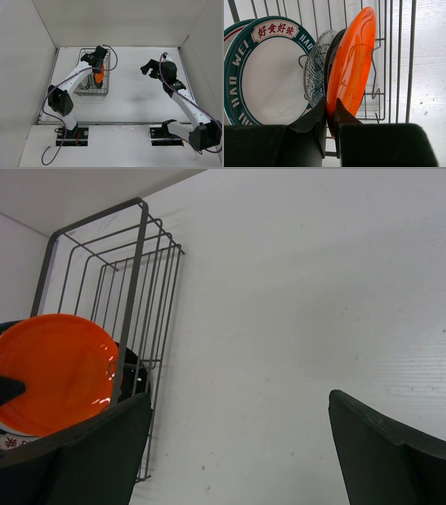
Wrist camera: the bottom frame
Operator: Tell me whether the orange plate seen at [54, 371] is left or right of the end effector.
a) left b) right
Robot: a
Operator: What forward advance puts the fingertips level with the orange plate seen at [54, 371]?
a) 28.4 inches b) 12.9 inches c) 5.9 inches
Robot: c
